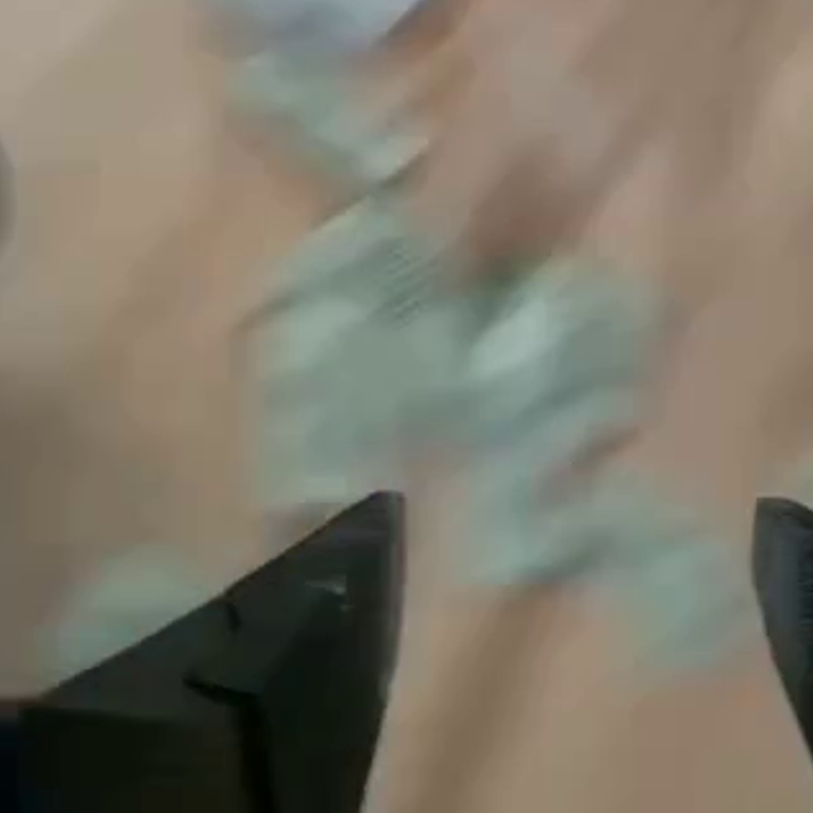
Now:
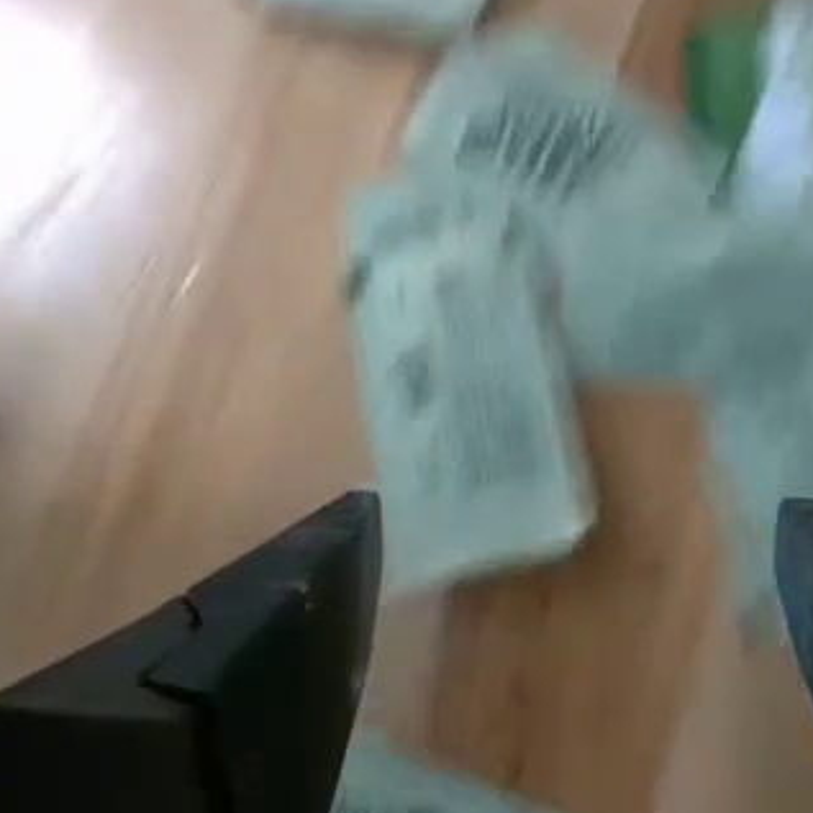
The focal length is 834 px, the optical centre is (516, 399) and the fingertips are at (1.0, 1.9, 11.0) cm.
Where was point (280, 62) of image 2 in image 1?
[233, 154]
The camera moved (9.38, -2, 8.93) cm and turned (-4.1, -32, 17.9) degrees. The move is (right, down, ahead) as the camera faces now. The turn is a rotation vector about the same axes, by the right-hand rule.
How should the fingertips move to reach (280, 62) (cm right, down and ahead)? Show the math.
In image 1: (233, 154)
Lens distortion: small
With the camera's turn undone = (233, 154) rotated by (4.1, 32, -17.9) degrees = (634, 126)
Disparity in x = 634 - 280 = 354 px
Pixels from centre = 634 - 516 = 118 px
Depth = (focal length * move right - pixels from centre * move ahead) / disparity = (834 * 9.38 - 118 * 8.93) / 354 = (7822.92 - 1053.74) / 354 = 6769.18 / 354 = 19.1 cm
Right of the camera = (x - centre x) * depth / focal length = (280 - 516) * 19.1 / 834 = -5.4 cm
Down from the camera = (y - centre y) * depth / focal length = (62 - 399) * 19.1 / 834 = -7.7 cm
Offset = (right, down, depth) - fingertips = (-5.4, -7.7, 19.1) - (1.0, 1.9, 11.0) = (-6.4, -9.6, 8.1) cm
Between the fingers? no
